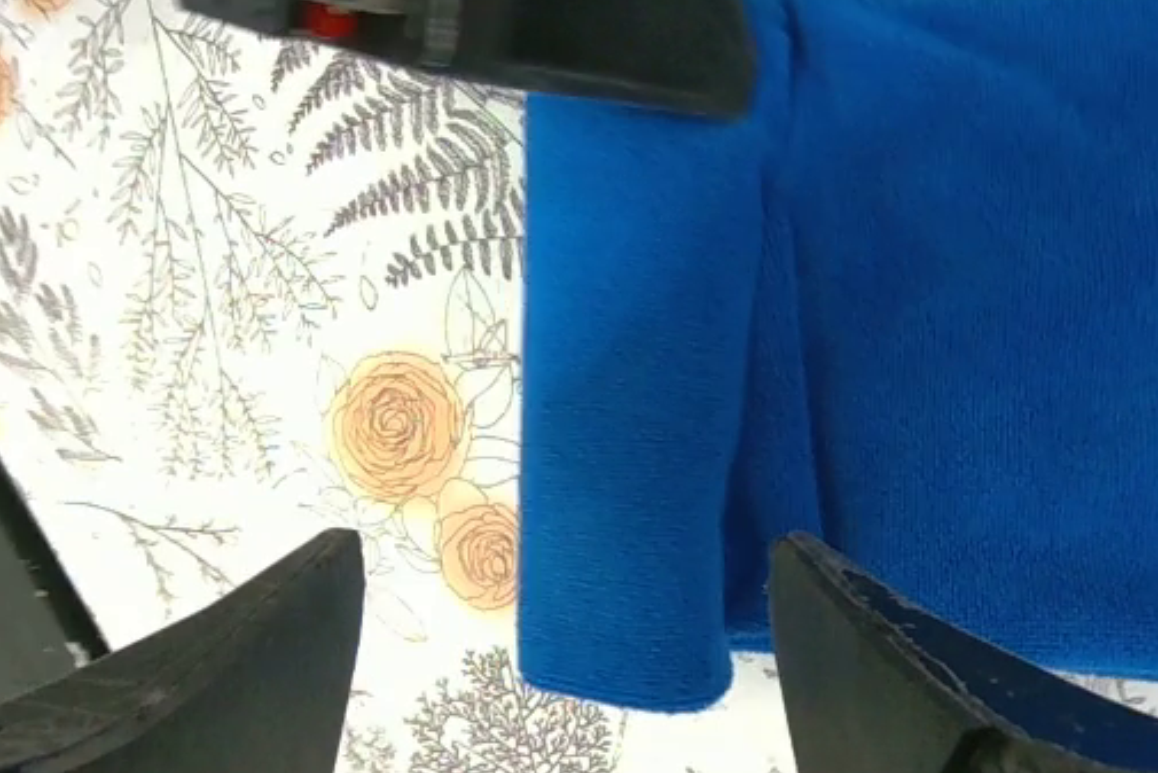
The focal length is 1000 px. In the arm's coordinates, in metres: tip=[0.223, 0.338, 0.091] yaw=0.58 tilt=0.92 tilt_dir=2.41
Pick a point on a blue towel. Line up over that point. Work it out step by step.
Blue towel: pixel (1049, 317)
Spot straight below the gripper: (655, 517)
Offset right in the image ≈ 0.077 m
Offset up in the image ≈ 0.041 m
Image right, in the arm's axes = (cos(yaw), sin(yaw)) = (cos(0.58), sin(0.58)) = (0.836, 0.548)
Image up, in the arm's axes = (-sin(yaw), cos(yaw)) = (-0.548, 0.836)
Move = offset right · image right + offset up · image up = 0.077 · (0.836, 0.548) + 0.041 · (-0.548, 0.836) = (0.042, 0.076) m
New position = tip + move = (0.223, 0.338) + (0.042, 0.076) = (0.265, 0.414) m
Distance to move = √(0.042² + 0.076²) = 0.087 m
Lined up to begin with (within 0.02 m)? 0.087 ≥ 0.02, so no
